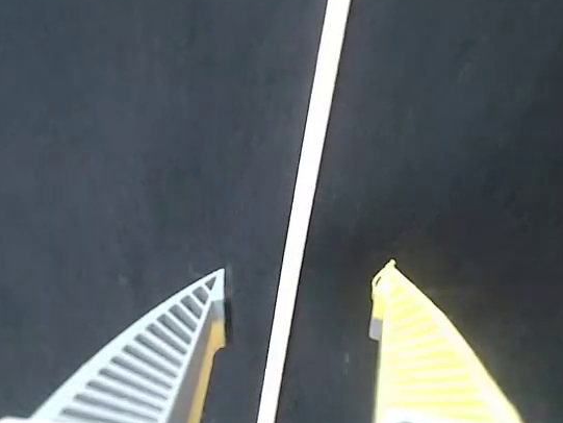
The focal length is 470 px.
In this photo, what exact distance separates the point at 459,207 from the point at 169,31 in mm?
104

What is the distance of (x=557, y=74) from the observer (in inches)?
5.40

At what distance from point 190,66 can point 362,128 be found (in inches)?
2.21

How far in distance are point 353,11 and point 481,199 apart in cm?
6.7

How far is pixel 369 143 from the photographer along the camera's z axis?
0.476 feet

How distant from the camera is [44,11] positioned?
0.475 feet

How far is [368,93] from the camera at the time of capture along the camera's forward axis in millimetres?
142

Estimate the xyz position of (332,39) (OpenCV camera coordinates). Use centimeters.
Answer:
(1.5, -5.1, 14.2)

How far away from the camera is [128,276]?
0.16 meters

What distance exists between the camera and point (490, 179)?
5.70 inches

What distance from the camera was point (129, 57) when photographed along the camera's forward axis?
0.479ft

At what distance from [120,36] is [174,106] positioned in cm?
2.7

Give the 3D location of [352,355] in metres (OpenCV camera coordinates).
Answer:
(0.024, 0.049, 0.164)

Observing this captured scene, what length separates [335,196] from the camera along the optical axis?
0.15m

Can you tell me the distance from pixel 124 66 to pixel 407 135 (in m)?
0.09

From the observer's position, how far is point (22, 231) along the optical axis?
16.1 cm

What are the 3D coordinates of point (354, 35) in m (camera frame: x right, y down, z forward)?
(0.021, -0.051, 0.139)
